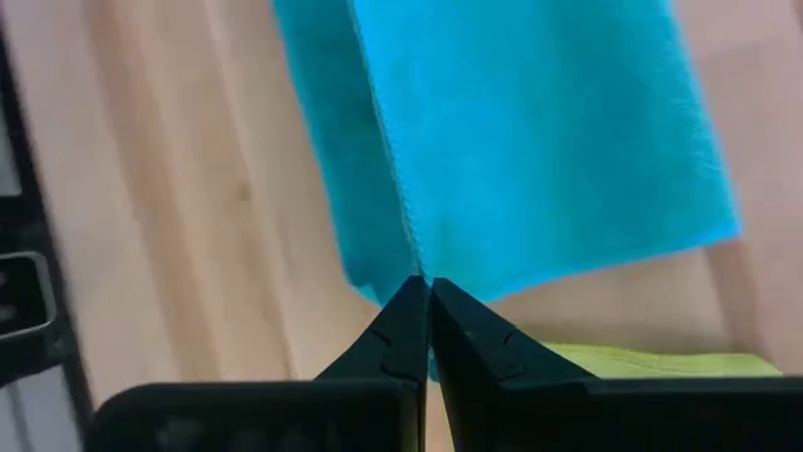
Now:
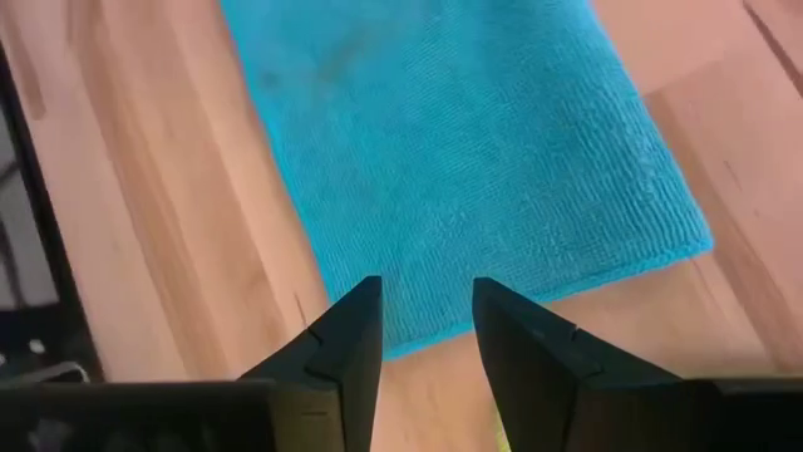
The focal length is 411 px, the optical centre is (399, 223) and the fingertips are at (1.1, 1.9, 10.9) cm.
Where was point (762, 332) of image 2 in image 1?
[727, 316]
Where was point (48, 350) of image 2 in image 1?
[3, 235]
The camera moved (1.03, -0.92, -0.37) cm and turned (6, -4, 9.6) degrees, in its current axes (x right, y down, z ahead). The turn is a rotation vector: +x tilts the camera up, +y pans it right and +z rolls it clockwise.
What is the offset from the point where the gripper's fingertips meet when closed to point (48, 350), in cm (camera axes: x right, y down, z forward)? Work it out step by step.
Same point in image 1: (3, 235)
Lens distortion: small, but the parallax is too slight for a reliable depth
Depth by eye ≈ 24.3 cm
Right of the camera ≈ -21.1 cm
Down from the camera ≈ 7.7 cm
Offset = (right, down, depth) - fingertips = (-21.1, 7.7, 24.3) - (1.1, 1.9, 10.9) = (-22.2, 5.8, 13.4) cm
Between the fingers? no
